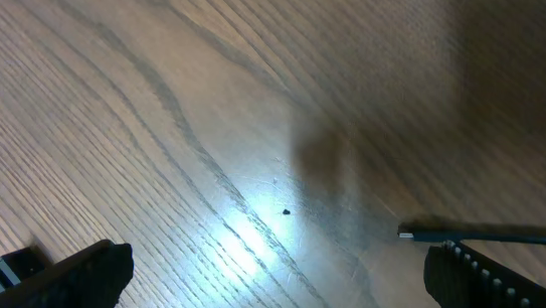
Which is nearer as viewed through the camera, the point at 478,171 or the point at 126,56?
the point at 478,171

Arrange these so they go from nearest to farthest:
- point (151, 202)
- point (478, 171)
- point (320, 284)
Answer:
1. point (478, 171)
2. point (320, 284)
3. point (151, 202)

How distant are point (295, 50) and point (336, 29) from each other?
0.03 m

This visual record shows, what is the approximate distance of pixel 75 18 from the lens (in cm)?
22.7

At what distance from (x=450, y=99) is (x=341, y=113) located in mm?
59

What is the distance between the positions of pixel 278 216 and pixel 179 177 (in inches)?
2.69

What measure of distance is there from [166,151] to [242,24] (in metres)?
0.09

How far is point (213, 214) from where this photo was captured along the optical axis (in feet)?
0.68

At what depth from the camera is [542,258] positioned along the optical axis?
16.6 centimetres

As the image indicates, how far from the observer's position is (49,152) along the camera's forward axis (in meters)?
0.23

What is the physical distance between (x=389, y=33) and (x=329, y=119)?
0.06m

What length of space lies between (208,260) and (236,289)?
25 millimetres

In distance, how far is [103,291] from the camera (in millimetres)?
88

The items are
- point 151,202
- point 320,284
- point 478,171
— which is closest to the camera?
point 478,171

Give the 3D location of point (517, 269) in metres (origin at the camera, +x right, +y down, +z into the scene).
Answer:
(0.129, 0.061, 0.169)

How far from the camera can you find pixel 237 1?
0.20 metres

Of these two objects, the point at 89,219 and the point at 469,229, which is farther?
the point at 89,219

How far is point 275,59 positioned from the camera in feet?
0.64

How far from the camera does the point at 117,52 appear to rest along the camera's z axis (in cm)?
22.0

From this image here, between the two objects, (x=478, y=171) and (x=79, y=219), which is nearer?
(x=478, y=171)

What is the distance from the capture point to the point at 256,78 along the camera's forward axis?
19.9cm

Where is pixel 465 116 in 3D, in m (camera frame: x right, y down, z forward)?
(0.104, -0.020, 0.173)

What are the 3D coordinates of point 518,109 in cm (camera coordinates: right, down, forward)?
(13.0, -2.4, 16.7)
